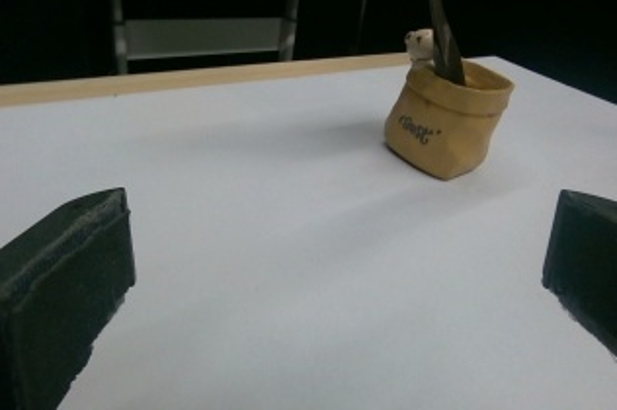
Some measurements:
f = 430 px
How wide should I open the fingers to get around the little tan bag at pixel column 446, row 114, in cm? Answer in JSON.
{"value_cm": 8}
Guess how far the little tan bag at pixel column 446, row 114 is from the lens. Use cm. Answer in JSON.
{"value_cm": 31}
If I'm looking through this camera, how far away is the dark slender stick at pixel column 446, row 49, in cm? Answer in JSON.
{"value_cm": 29}
